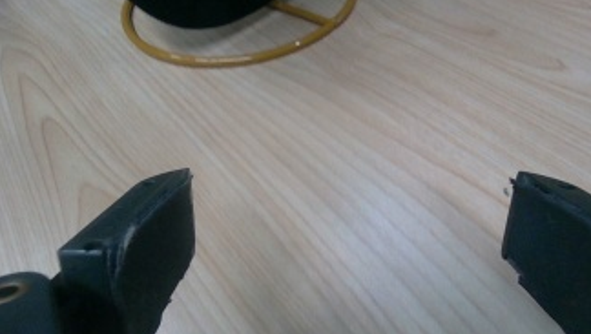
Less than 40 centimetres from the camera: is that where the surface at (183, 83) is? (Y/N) Y
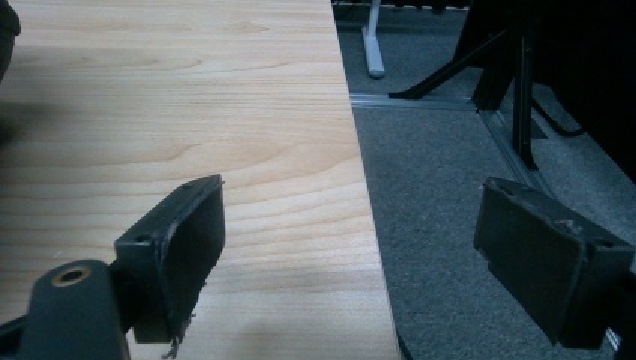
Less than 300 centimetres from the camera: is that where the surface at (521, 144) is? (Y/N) Y
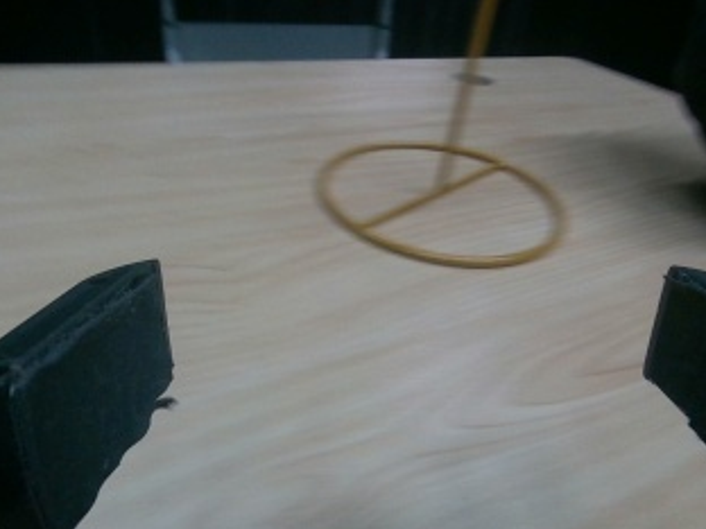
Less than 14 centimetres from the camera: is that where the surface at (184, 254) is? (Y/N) N
